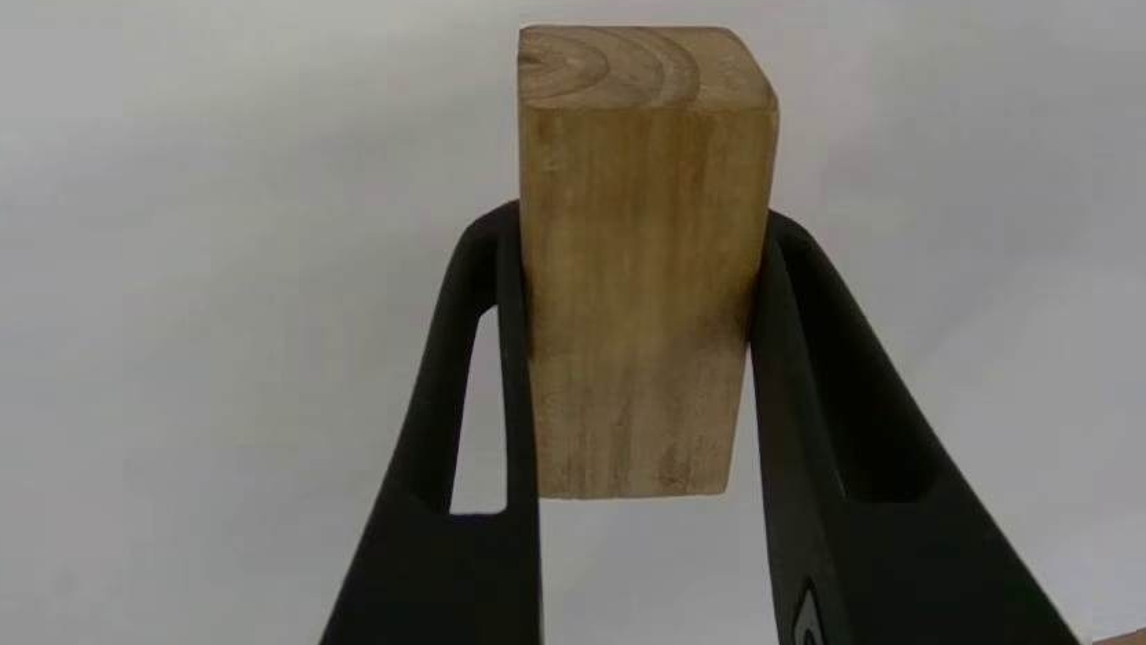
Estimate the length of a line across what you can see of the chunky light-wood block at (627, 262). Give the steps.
Physical size ≈ 2.9 cm
Endpoints: (524, 262), (758, 262)
Size in pixels = 758 - 524 = 234 px
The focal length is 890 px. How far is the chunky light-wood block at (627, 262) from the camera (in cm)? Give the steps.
Distance = focal length * physical size / size in pixels = 890 * 2.9 / 234 = 11.0 cm
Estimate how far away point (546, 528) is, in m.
0.274
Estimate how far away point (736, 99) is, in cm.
10.1
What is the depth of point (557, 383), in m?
0.117
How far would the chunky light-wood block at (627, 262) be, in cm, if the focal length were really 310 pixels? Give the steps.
Distance = focal length * physical size / size in pixels = 310 * 2.9 / 234 = 3.8 cm
